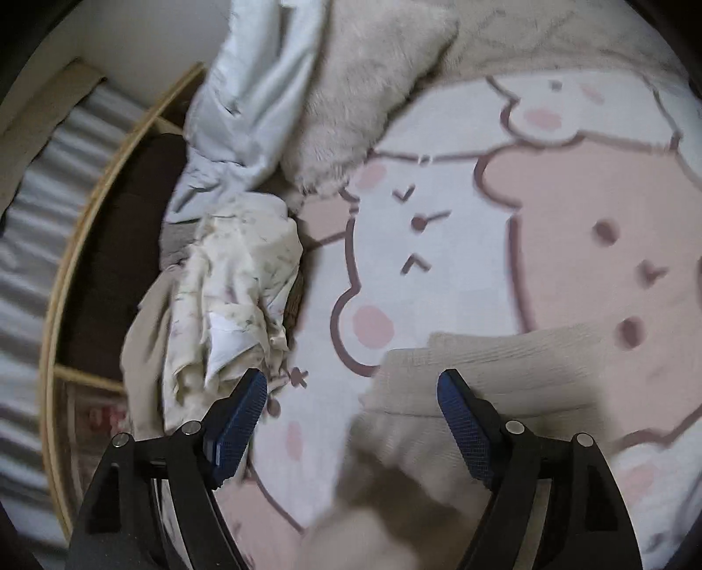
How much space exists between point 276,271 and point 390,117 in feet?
0.93

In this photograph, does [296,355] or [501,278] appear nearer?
[501,278]

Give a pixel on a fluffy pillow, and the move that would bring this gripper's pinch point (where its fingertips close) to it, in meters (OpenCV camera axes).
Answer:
(364, 88), offset (0.013, -0.314, 0.144)

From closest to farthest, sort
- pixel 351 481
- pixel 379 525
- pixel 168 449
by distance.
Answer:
pixel 168 449, pixel 379 525, pixel 351 481

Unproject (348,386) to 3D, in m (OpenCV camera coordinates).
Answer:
(-0.005, 0.082, 0.250)

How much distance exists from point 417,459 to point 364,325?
0.14 m

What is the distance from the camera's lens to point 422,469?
0.18m

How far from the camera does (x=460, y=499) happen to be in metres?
0.15

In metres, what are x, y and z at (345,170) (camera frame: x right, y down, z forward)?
(-0.011, -0.177, 0.339)

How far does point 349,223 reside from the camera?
0.32 metres

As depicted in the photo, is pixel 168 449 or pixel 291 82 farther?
pixel 291 82

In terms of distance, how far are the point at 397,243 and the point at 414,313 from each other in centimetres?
7.7

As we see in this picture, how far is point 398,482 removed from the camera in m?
0.19

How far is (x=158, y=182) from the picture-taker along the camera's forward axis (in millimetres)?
511

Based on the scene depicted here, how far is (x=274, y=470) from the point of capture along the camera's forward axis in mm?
259

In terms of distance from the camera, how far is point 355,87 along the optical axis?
0.27 metres

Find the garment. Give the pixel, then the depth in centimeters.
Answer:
(505,368), 17.3 centimeters

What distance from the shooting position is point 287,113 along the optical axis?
0.27m

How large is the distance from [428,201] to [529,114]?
177 millimetres

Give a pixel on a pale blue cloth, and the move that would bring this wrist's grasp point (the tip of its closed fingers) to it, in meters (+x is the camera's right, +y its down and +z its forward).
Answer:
(246, 101), offset (-0.144, -0.302, 0.138)
